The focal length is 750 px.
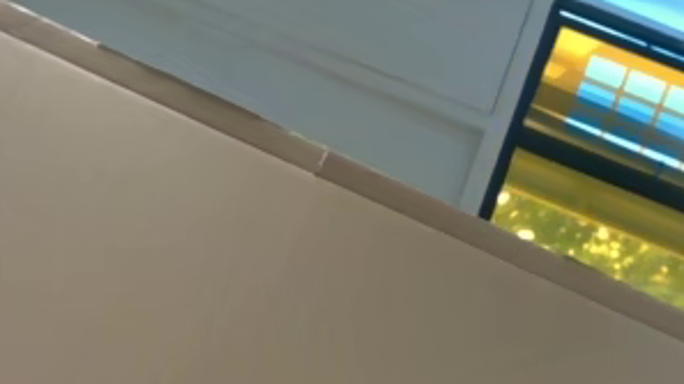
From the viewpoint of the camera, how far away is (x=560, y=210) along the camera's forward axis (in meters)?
2.728

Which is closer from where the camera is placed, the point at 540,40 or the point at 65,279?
the point at 65,279

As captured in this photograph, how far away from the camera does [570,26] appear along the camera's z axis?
282.2 centimetres

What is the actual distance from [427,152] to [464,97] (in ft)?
0.821

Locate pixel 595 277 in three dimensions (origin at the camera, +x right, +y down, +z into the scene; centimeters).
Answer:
(28.3, 9.5, 83.8)

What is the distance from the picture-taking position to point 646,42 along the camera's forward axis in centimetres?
276.3

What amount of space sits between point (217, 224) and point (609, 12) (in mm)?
2365

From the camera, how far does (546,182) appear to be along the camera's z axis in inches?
107.96

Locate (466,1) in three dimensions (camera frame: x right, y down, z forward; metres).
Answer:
(0.469, -0.724, 2.808)

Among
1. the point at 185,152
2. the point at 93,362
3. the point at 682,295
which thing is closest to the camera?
the point at 93,362

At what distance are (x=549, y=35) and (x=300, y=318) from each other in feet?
7.469

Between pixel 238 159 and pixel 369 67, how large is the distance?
1986 mm

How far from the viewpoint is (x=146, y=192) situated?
2.619 ft

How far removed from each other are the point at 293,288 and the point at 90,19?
226.8cm

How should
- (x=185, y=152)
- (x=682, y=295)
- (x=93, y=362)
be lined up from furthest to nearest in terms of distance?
(x=682, y=295)
(x=185, y=152)
(x=93, y=362)

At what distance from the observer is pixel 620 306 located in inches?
32.75

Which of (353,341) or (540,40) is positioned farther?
(540,40)

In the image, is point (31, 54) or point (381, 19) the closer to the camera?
point (31, 54)

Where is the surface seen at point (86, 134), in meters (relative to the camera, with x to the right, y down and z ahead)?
(-0.277, -0.063, 0.804)

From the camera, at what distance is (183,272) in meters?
0.785

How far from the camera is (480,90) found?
9.019 feet

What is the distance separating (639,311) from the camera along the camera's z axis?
83.3cm

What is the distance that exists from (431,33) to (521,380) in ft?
7.013
